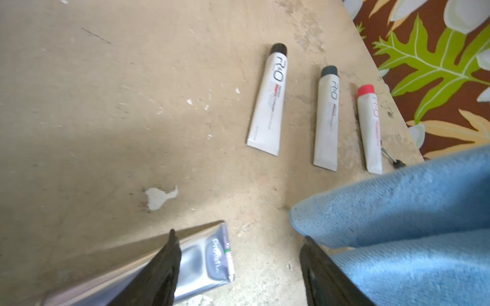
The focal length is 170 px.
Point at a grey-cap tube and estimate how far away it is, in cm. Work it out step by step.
Location: (327, 119)
Edges: (325, 168), (328, 65)
Size in the image = √((328 - 325)² + (168 - 65)²) = 103 px
Real size ≈ 17.2 cm
Distance = focal length · real size / size in the image = 170 · 17.2 / 103 = 28.4 cm
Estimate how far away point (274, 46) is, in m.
0.266
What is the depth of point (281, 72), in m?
0.254
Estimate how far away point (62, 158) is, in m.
0.153
